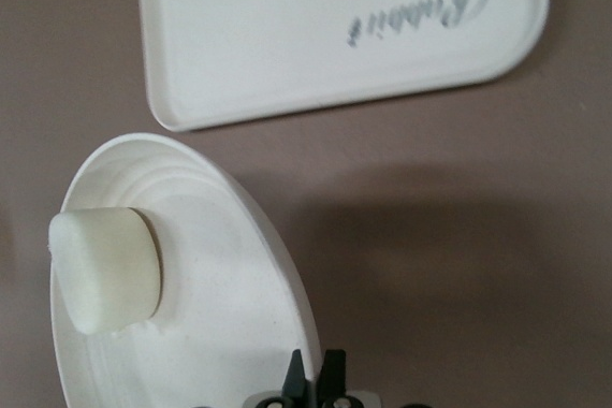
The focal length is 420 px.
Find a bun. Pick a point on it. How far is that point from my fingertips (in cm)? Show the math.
Where the fingertips would meet: pixel (318, 373), depth ~ 16.4 cm
Bun: pixel (105, 268), depth ~ 20.8 cm
Forward = object depth - fingertip depth = 20.8 - 16.4 = 4.4 cm
Right of the fingertips ~ -11.0 cm
Down from the fingertips ~ -3.6 cm
Distance = sqrt(forward**2 + right**2 + down**2) = sqrt(4.4**2 + (-11.0)**2 + (-3.6)**2) = 12.4 cm
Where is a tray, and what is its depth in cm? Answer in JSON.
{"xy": [322, 27], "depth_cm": 26.8}
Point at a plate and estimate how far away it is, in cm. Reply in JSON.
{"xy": [215, 317], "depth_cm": 21.1}
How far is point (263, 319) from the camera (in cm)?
19.0
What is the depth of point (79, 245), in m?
0.20
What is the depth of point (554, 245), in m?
0.22
